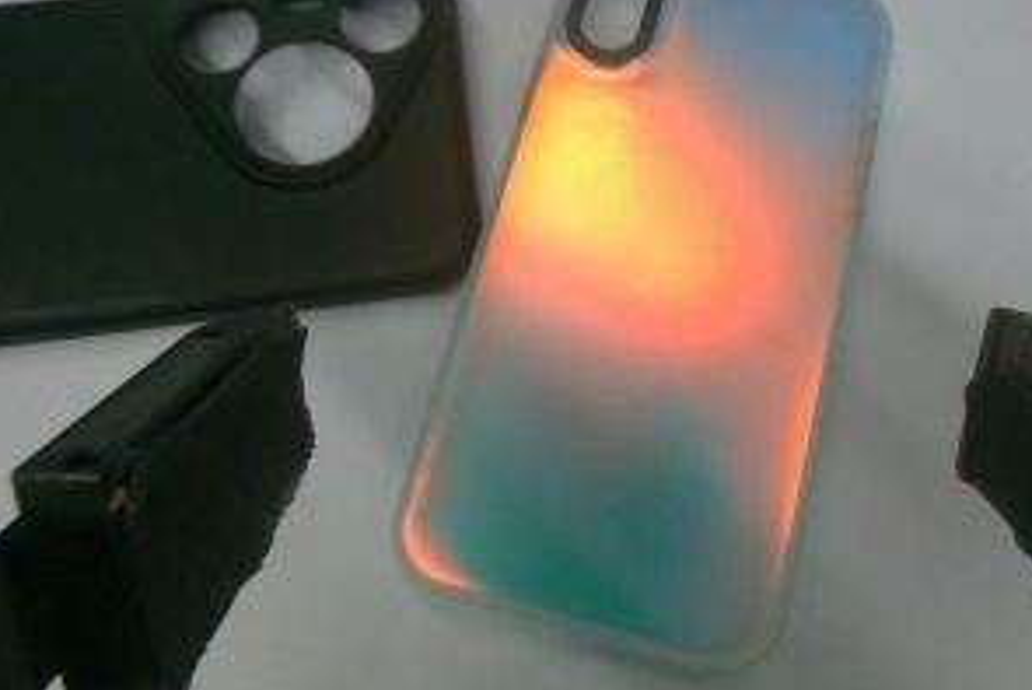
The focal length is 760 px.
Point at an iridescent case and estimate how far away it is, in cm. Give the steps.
Location: (655, 292)
Opposite edges: (485, 252), (829, 344)
Span in pixels = √((829 − 485)² + (344 − 252)²) = 356 px
True span ≈ 7.4 cm
Distance from the camera = focal length × true span / span in pixels = 760 × 7.4 / 356 = 15.8 cm
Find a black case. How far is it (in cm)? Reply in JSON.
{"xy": [78, 152], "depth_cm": 15.8}
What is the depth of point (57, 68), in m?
0.162
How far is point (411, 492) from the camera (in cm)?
15.1
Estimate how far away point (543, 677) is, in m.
0.144
